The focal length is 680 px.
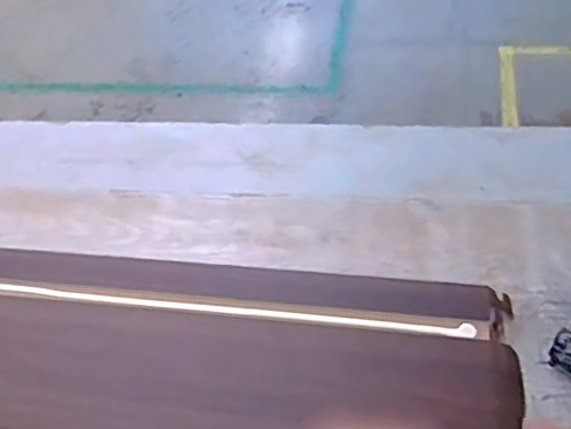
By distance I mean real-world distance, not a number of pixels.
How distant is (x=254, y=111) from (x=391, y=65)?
0.601m

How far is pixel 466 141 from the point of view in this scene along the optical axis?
105.4 centimetres

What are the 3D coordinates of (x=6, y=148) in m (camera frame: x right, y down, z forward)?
(-0.475, -0.112, 1.143)

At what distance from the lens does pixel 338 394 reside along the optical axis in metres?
0.736

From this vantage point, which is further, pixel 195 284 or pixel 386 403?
pixel 195 284

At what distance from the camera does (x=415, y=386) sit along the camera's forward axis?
2.404ft

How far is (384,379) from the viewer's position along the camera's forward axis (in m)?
0.739

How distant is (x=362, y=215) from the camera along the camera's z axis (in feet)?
3.121

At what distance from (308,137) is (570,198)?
0.401m

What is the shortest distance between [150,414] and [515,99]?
2.157 metres

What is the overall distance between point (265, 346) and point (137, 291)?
196 mm

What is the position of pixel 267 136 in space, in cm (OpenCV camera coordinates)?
(-3.0, -12.6, 109.7)

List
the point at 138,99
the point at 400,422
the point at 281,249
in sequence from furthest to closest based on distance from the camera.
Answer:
the point at 138,99 → the point at 281,249 → the point at 400,422

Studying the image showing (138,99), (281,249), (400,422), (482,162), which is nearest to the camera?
(400,422)

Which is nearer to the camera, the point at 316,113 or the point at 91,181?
the point at 91,181

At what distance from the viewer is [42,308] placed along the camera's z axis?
844mm

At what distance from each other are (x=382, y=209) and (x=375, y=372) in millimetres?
281

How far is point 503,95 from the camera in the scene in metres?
2.530

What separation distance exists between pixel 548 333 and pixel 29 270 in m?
0.666

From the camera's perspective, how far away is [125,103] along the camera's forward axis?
266.7cm

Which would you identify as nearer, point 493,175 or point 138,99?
point 493,175

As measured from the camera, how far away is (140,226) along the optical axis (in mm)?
986

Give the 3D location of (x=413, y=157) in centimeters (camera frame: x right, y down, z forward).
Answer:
(19.6, -8.7, 104.3)
